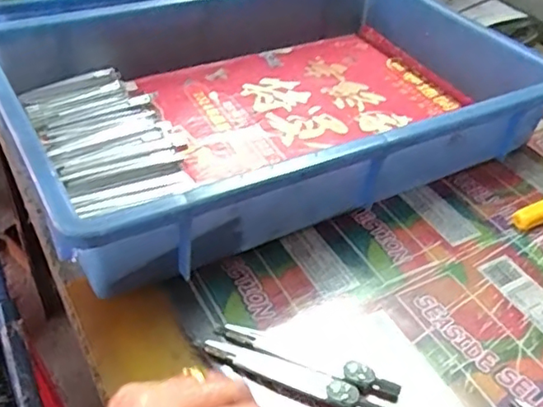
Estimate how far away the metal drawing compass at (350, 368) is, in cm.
35.0
